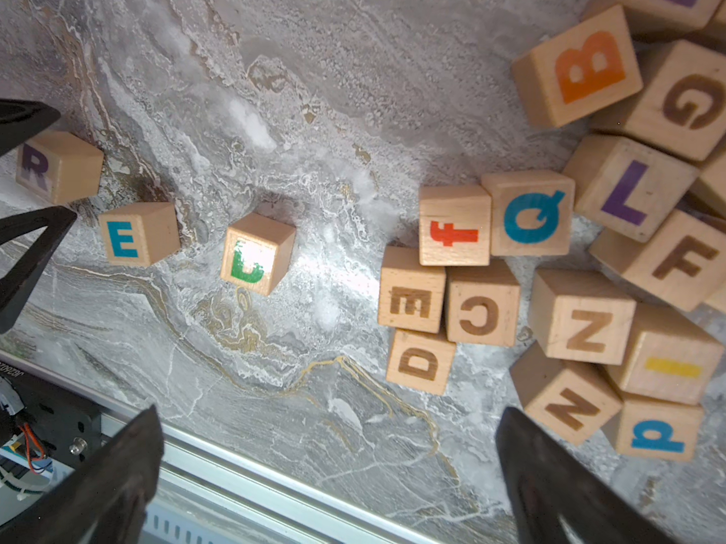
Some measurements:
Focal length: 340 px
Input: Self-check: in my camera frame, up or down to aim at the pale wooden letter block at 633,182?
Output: Up.
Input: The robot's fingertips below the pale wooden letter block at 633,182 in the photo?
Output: Yes.
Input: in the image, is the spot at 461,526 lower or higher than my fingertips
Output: Lower.
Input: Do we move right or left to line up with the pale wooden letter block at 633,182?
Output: Right.
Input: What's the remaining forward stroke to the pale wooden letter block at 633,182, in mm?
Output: About 62 mm.
